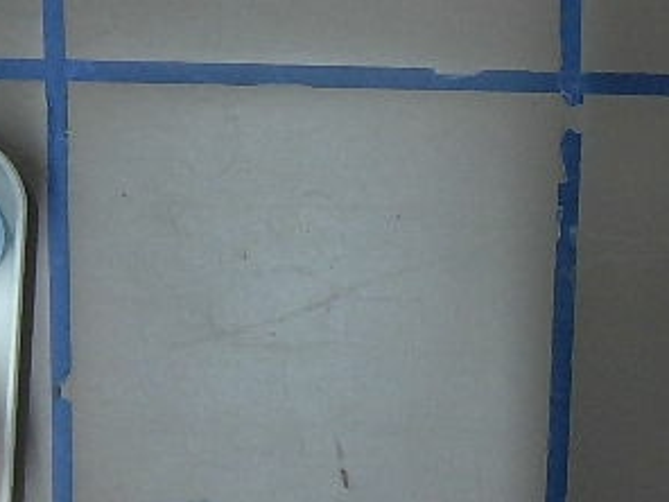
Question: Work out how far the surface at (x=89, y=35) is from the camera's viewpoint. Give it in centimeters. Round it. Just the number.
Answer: 49

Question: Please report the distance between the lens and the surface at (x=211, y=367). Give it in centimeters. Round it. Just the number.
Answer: 52

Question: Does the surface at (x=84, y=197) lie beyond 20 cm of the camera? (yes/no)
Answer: yes

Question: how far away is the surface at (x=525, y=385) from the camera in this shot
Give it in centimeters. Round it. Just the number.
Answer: 50

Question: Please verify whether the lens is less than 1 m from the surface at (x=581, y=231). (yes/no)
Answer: yes

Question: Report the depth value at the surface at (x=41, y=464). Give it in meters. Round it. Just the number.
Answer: 0.55

